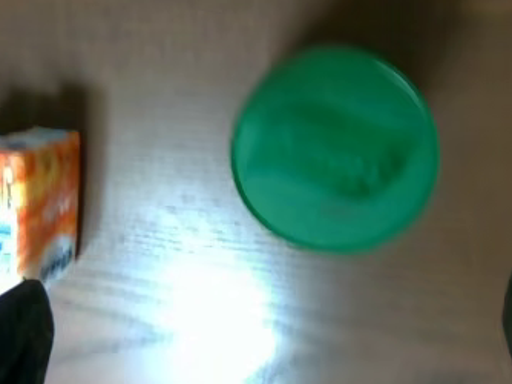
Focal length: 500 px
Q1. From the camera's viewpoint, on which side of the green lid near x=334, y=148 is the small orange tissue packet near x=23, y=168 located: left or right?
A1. Left

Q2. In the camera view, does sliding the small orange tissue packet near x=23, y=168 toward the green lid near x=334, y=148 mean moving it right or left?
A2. Right

